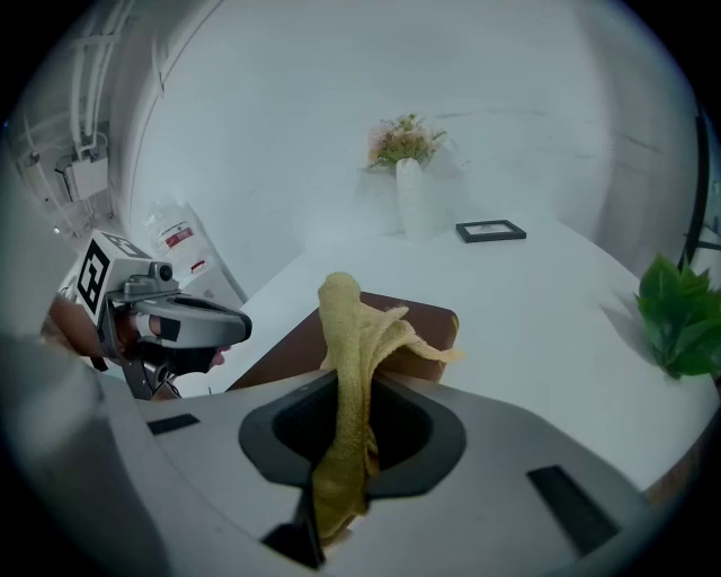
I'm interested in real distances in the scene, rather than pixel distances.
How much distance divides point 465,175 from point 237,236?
100.5cm

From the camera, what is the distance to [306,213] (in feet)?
1.920

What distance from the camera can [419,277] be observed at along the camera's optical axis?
30.1cm

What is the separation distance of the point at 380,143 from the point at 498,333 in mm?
421

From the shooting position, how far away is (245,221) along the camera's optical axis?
0.684m

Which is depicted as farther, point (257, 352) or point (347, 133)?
point (347, 133)

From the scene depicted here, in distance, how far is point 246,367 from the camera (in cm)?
22.8

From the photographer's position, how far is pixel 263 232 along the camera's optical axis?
2.272 ft

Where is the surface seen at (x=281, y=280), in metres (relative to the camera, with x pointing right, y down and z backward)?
(-0.236, -0.017, -0.482)

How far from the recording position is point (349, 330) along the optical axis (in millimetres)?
101

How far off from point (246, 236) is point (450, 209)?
2.882 feet

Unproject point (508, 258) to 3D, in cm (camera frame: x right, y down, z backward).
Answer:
(29.0, -5.3, -26.7)

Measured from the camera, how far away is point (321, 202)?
54.6 cm

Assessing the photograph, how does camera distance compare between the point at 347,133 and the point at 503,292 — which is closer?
the point at 503,292

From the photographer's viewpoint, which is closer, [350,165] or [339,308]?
[339,308]

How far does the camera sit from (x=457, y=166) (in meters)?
0.371

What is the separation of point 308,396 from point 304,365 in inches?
3.70

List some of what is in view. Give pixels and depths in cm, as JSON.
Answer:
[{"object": "book", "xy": [421, 319], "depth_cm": 15.8}, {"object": "cloth", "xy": [346, 337], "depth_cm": 10.0}]
